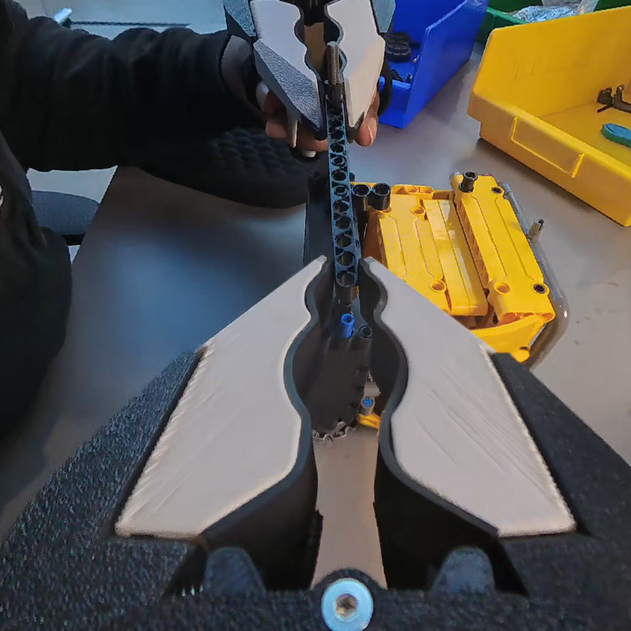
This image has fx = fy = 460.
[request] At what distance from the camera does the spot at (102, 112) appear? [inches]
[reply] Roughly 14.4 inches.
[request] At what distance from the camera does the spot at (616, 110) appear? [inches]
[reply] Roughly 21.0 inches.
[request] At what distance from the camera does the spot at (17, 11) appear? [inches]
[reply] Roughly 14.1 inches.
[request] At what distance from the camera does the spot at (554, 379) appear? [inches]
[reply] Roughly 10.9 inches.
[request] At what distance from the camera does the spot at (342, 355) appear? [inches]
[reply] Roughly 7.1 inches.
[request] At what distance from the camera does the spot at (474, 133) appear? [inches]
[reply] Roughly 19.4 inches.
